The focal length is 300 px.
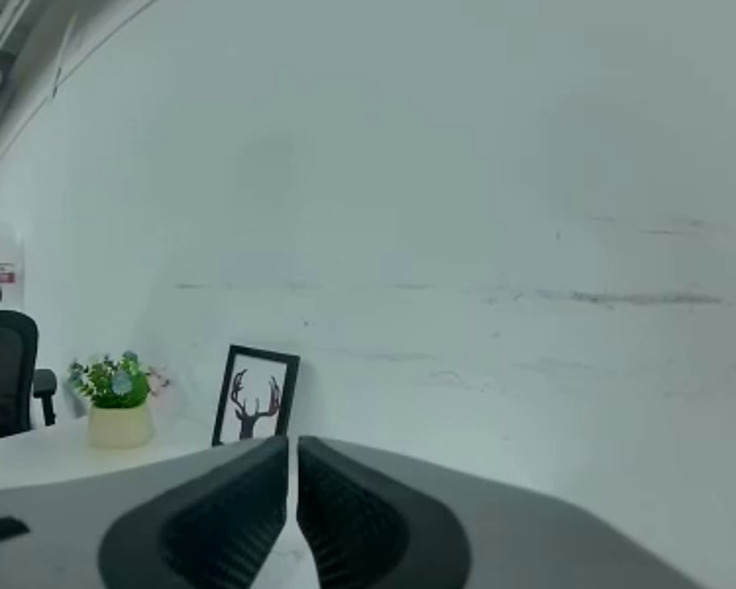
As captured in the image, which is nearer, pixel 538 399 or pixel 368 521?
pixel 368 521

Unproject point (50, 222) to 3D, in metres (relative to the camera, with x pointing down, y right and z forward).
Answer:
(-0.311, -1.309, 0.776)

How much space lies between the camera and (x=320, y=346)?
1.607 feet

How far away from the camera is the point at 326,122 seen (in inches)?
19.30

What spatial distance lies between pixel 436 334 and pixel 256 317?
31.5cm

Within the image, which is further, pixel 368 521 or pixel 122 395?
pixel 122 395

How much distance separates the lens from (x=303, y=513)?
0.094m

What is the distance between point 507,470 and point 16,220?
2.358 m

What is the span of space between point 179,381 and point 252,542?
25.01 inches

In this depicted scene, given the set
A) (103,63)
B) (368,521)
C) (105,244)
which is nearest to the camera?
(368,521)

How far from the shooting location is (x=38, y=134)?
0.884 meters

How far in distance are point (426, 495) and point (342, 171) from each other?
0.492 m

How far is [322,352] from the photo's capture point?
1.606ft

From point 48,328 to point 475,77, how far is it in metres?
1.592

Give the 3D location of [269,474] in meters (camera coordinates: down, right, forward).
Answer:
(0.060, -0.030, 0.086)

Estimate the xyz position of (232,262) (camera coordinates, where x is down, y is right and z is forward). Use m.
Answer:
(-0.064, -0.261, 0.533)

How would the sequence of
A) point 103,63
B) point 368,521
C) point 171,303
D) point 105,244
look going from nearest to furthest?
point 368,521 < point 171,303 < point 105,244 < point 103,63

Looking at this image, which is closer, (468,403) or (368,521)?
(368,521)

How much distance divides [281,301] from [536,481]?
50.9cm

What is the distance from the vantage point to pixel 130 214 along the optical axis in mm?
619

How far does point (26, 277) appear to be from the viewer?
2.788 feet

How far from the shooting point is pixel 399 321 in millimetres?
462

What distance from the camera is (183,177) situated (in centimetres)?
57.0
